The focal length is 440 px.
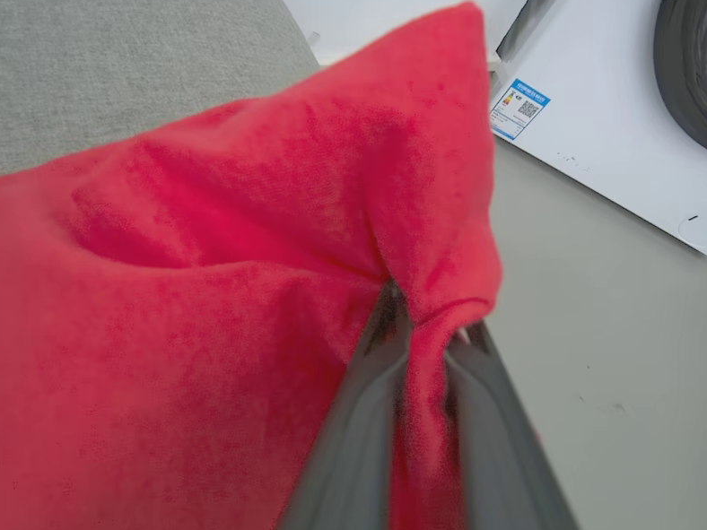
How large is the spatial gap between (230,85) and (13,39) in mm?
88

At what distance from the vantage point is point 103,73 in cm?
20.7

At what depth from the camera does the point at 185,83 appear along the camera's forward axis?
0.220 meters

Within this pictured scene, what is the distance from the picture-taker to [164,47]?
22.6 centimetres

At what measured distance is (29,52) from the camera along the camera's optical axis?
7.86 inches

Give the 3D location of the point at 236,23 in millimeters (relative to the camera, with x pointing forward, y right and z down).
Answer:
(258, -66, -137)

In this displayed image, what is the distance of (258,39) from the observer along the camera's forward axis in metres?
0.261

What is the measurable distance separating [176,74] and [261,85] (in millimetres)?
40

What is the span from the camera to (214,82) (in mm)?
228

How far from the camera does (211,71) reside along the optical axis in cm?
23.0

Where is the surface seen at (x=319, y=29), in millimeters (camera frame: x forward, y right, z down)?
(601, -44, -319)

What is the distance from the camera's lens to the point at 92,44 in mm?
212

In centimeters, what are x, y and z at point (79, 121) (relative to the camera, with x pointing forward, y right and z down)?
(19.2, -11.0, -5.8)

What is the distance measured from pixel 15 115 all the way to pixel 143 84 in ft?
0.165

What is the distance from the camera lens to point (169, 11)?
0.240 m
